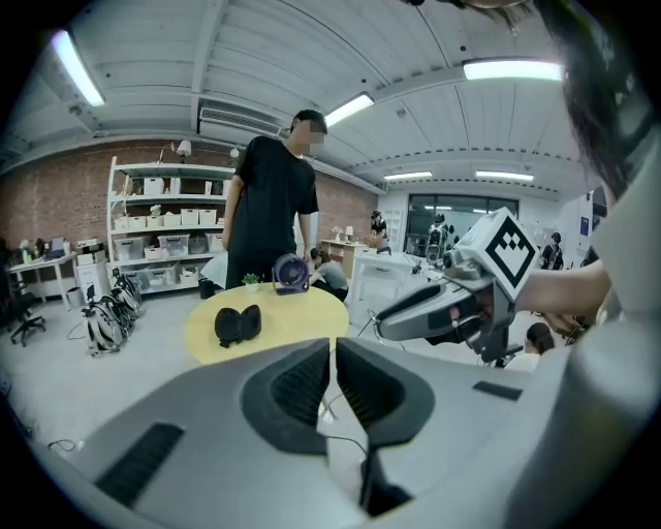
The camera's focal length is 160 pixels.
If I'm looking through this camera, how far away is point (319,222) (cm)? 389.1 cm.
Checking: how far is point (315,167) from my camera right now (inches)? Point (315,167) sits about 126.6 in away.
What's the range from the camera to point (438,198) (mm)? Around 4214 mm.
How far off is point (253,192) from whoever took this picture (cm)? 77.5 cm or so.
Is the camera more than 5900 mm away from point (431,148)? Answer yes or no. No.
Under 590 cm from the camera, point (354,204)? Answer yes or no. Yes.
